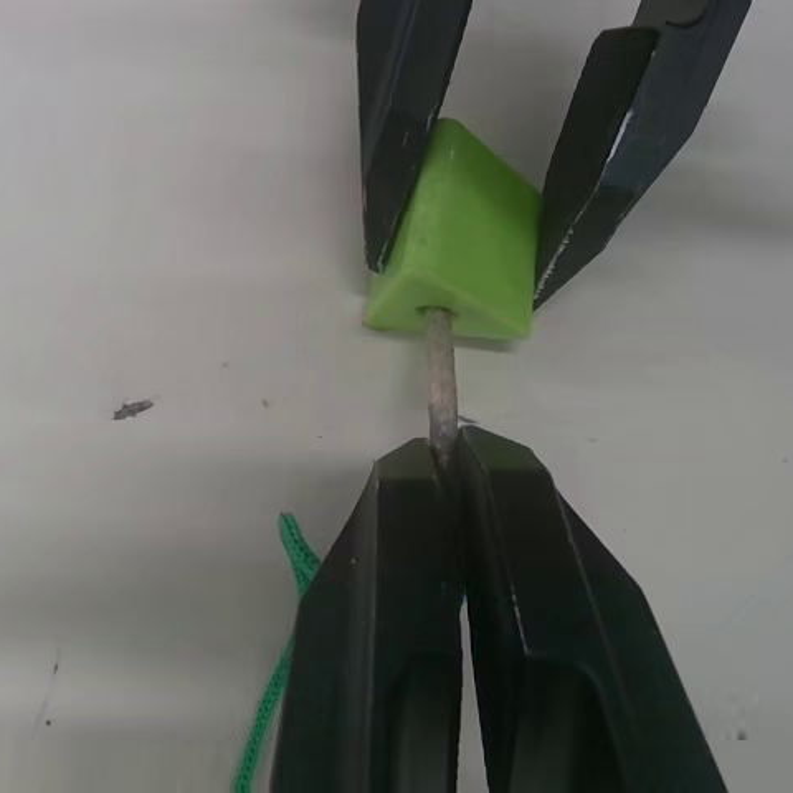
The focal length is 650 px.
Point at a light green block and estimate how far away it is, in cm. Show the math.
Location: (463, 251)
Edges: (449, 309), (464, 126)
Size in the image = sqrt((464 - 449)^2 + (309 - 126)^2) = 184 px
Real size ≈ 3.1 cm
Distance = focal length * real size / size in the image = 650 * 3.1 / 184 = 11.0 cm
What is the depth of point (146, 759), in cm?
10.2
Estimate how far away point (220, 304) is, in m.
0.127
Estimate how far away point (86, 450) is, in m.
0.117
